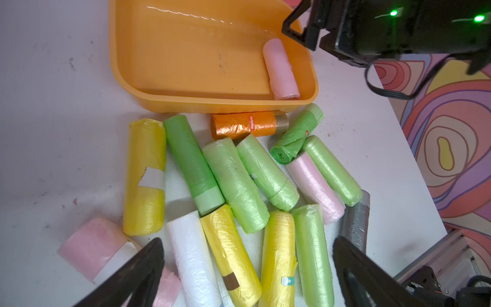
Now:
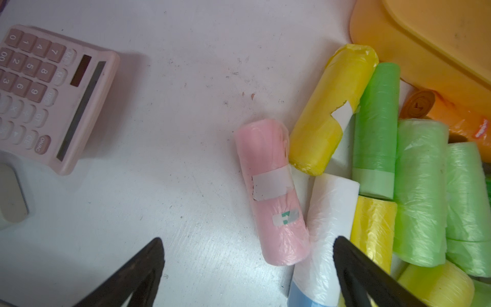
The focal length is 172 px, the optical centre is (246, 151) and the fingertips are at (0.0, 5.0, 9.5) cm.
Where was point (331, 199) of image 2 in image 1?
[176, 240]
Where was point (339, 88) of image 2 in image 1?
[139, 158]
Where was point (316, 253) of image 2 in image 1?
[185, 286]
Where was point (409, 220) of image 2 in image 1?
[240, 209]
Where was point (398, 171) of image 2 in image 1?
[218, 181]
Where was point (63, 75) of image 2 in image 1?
out of view
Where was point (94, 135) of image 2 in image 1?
out of view
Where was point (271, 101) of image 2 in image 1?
[99, 193]
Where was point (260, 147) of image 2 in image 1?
[88, 251]
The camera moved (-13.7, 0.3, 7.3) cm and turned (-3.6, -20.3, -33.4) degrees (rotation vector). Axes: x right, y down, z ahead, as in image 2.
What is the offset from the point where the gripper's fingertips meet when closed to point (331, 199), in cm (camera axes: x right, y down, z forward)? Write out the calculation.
Same point in image 1: (176, 240)
Lens distortion: small
Without the rotation = (176, 240) rotated by (3.6, 20.3, 33.4) degrees = (209, 189)
Parallax in x = 209 - 331 = -122 px
Pixels from centre = 209 - 246 = -37 px
Depth = (focal length · move right - pixels from centre · move ahead) / parallax = (172 · (-13.7) - (-37) · 7.3) / (-122) = (-2356.4 - (-270.1)) / (-122) = -2086.3 / (-122) = 17.1 cm
Right of the camera ≈ 8.4 cm
Down from the camera ≈ 4.5 cm
Offset = (right, down, depth) - fingertips = (8.4, 4.5, 17.1) - (0.0, 5.0, 9.5) = (8.4, -0.5, 7.6) cm
Between the fingers? no
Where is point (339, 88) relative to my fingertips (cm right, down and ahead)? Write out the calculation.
Same point in image 1: (139, 158)
Lens distortion: small
Without the rotation = (139, 158) rotated by (3.6, 20.3, 33.4) degrees = (222, 111)
Parallax in x = 222 - 339 = -117 px
Pixels from centre = 222 - 246 = -24 px
Depth = (focal length · move right - pixels from centre · move ahead) / parallax = (172 · (-13.7) - (-24) · 7.3) / (-117) = (-2356.4 - (-175.2)) / (-117) = -2181.2 / (-117) = 18.6 cm
Right of the camera ≈ 10.1 cm
Down from the camera ≈ -6.4 cm
Offset = (right, down, depth) - fingertips = (10.1, -6.4, 18.6) - (0.0, 5.0, 9.5) = (10.1, -11.4, 9.1) cm
Between the fingers? no
